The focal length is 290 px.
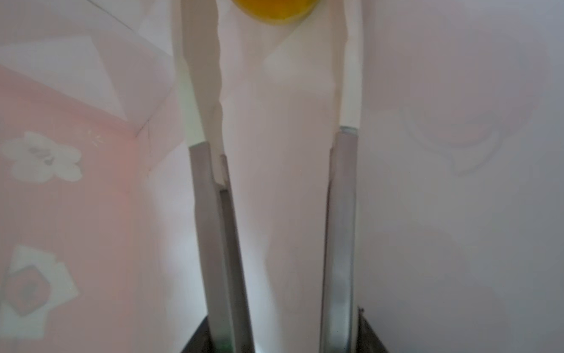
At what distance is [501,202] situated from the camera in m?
0.119

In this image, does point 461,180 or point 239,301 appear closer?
point 239,301

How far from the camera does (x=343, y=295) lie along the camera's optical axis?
0.081 metres

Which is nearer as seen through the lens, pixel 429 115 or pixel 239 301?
pixel 239 301

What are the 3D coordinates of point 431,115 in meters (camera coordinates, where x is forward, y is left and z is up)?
(0.135, -0.071, 0.027)

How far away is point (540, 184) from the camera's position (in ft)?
0.374

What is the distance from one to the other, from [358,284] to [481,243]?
2.21 inches

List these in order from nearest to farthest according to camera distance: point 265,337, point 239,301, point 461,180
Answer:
point 239,301, point 461,180, point 265,337

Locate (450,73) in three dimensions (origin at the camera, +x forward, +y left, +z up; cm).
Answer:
(13.3, -8.0, 4.6)

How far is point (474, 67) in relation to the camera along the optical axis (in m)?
0.129

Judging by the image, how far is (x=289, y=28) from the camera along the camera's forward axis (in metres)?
0.172

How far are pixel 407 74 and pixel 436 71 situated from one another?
13mm

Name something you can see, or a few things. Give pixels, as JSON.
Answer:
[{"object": "paper bag", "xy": [27, 179]}]

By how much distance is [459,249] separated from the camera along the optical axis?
12.5 cm

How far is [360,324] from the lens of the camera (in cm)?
8.5

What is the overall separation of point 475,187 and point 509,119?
3.1 centimetres

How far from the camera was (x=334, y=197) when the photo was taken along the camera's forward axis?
88 millimetres

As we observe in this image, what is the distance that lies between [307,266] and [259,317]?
39 millimetres
